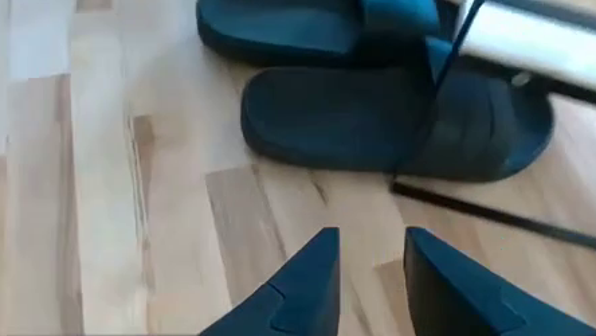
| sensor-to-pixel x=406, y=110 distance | 34.5 centimetres |
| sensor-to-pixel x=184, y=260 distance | 30.2 centimetres |
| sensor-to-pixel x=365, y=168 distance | 33.0 centimetres |
